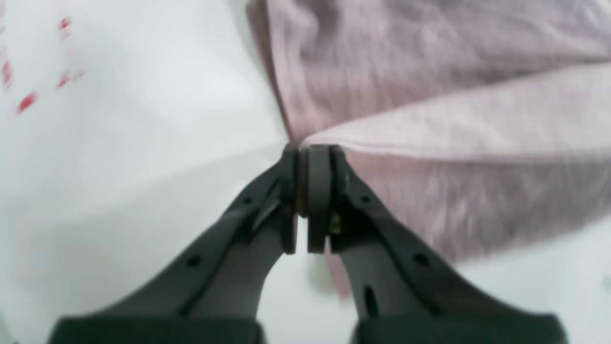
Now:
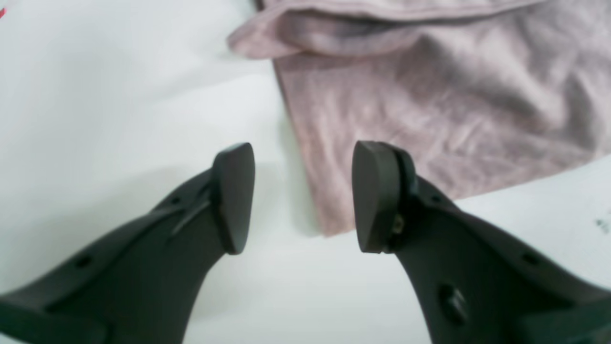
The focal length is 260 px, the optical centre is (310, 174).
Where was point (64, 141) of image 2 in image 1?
[130, 228]
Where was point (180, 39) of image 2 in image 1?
[227, 141]
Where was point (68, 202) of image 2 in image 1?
[134, 278]
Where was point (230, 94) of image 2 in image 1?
hidden
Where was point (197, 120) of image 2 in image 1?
hidden
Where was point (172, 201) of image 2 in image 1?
on the gripper
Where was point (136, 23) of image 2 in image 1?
[188, 130]
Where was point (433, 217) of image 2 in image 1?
on the gripper
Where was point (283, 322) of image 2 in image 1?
out of view
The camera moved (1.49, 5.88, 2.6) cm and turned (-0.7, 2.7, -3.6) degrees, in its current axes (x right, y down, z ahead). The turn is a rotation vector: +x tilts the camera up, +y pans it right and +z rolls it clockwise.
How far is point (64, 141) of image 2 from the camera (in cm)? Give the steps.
Same point in image 1: (130, 228)
Lens distortion: small
Without the rotation = (130, 228) rotated by (0.7, -2.7, 3.6) degrees = (109, 214)
Parallax in y = 214 - 141 = 73 px
Pixels from centre = 214 - 174 = 40 px
Depth = (focal length * move down - pixels from centre * move ahead) / parallax = (260 * 5.88 - 40 * 2.6) / 73 = (1528.8 - 104) / 73 = 1424.8 / 73 = 19.5 cm
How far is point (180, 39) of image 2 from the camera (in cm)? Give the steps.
Same point in image 1: (227, 141)
Lens distortion: small
Without the rotation = (227, 141) rotated by (0.7, -2.7, 3.6) degrees = (216, 132)
Parallax in y = 132 - 39 = 93 px
Pixels from centre = 132 - 174 = -42 px
Depth = (focal length * move down - pixels from centre * move ahead) / parallax = (260 * 5.88 - (-42) * 2.6) / 93 = (1528.8 - (-109.2)) / 93 = 1638 / 93 = 17.6 cm
